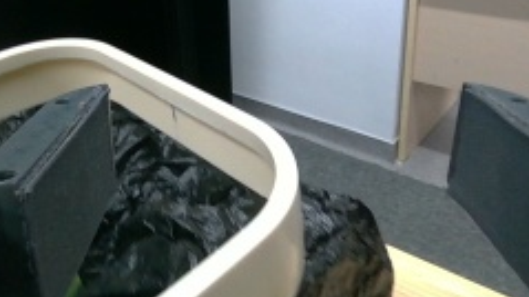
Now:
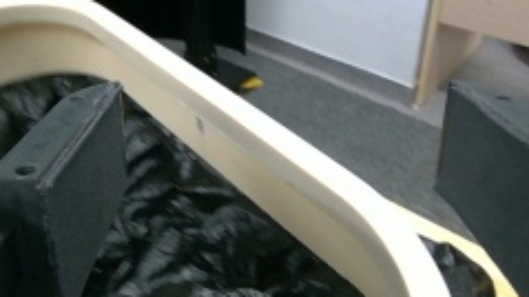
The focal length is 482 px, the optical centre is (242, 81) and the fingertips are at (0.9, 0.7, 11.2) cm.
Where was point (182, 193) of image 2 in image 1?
[163, 164]
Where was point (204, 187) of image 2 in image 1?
[177, 158]
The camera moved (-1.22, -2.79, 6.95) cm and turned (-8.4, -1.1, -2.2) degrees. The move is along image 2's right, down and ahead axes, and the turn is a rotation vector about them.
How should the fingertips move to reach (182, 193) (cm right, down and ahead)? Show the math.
In image 1: (163, 164)
Lens distortion: small
Corrected for the turn = (163, 164) rotated by (8.4, 1.1, 2.2) degrees = (172, 90)
Shift in y = 90 - 193 = -103 px
Pixels from centre = 90 - 81 = 9 px
Depth = (focal length × move down - pixels from centre × move ahead) / shift = (482 × (-2.79) - 9 × 6.95) / (-103) = (-1344.78 - 62.55) / (-103) = -1407.33 / (-103) = 13.7 cm
Right of the camera = (x - centre x) × depth / focal length = (182 - 242) × 13.7 / 482 = -1.7 cm
Down from the camera = (y - centre y) × depth / focal length = (193 - 81) × 13.7 / 482 = 3.2 cm
Offset = (right, down, depth) - fingertips = (-1.7, 3.2, 13.7) - (0.9, 0.7, 11.2) = (-2.6, 2.5, 2.5) cm
Between the fingers? no
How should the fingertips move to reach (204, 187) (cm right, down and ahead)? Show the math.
In image 1: (177, 158)
Lens distortion: small
Corrected for the turn = (177, 158) rotated by (8.4, 1.1, 2.2) degrees = (186, 84)
Shift in y = 84 - 187 = -103 px
Pixels from centre = 84 - 81 = 3 px
Depth = (focal length × move down - pixels from centre × move ahead) / shift = (482 × (-2.79) - 3 × 6.95) / (-103) = (-1344.78 - 20.85) / (-103) = -1365.63 / (-103) = 13.3 cm
Right of the camera = (x - centre x) × depth / focal length = (204 - 242) × 13.3 / 482 = -1.0 cm
Down from the camera = (y - centre y) × depth / focal length = (187 - 81) × 13.3 / 482 = 2.9 cm
Offset = (right, down, depth) - fingertips = (-1.0, 2.9, 13.3) - (0.9, 0.7, 11.2) = (-1.9, 2.2, 2.1) cm
Between the fingers? no
